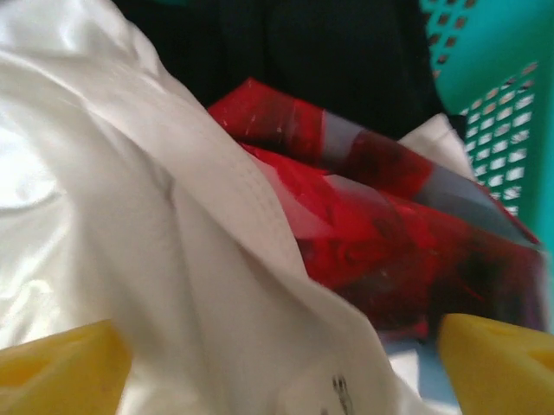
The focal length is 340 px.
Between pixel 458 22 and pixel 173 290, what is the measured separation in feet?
0.746

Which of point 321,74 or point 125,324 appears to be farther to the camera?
point 321,74

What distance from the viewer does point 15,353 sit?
0.072 metres

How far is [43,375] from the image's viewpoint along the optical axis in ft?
0.208

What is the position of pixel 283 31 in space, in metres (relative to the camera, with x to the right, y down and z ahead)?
(0.002, -0.077, 0.147)

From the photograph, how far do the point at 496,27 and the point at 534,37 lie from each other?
0.078ft

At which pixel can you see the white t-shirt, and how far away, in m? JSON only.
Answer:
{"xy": [130, 225], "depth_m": 0.098}

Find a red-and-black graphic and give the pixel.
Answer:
[381,251]

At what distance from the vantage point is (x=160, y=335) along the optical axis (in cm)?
9.6

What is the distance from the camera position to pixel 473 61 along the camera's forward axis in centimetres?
21.0

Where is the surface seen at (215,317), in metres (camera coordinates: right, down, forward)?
(-0.017, 0.029, 0.089)

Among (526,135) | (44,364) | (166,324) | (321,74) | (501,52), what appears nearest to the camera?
(44,364)

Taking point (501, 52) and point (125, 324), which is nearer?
point (125, 324)

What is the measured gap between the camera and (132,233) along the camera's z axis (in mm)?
98

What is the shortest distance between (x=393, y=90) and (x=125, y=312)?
0.133 meters

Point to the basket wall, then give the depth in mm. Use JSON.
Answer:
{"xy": [506, 78], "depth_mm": 191}

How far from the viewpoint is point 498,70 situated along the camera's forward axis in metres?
0.196

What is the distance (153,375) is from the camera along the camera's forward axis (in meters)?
0.100

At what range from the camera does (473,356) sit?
0.258ft

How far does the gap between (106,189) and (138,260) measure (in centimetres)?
2.3
